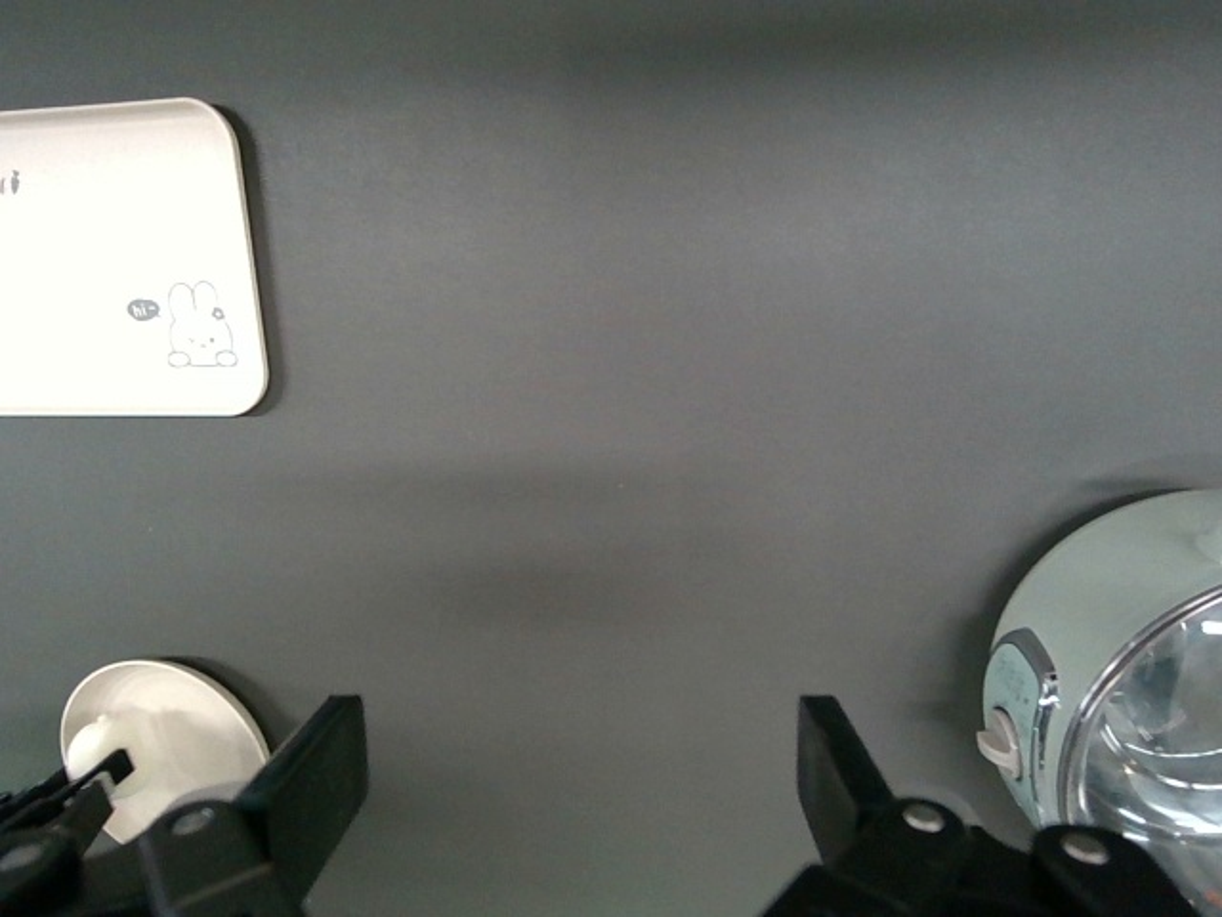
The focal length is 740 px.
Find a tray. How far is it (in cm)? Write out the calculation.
Location: (115, 256)
Edge pixels: (134, 102), (134, 417)
Size in pixels = 417 - 102 = 315 px
Actual size ~ 23.0 cm
Depth = focal length * actual size / size in pixels = 740 * 23.0 / 315 = 54.0 cm
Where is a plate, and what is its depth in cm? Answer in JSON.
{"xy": [163, 726], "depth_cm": 63.9}
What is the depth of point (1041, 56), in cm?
42.1
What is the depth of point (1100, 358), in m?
0.451
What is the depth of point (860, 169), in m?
0.451
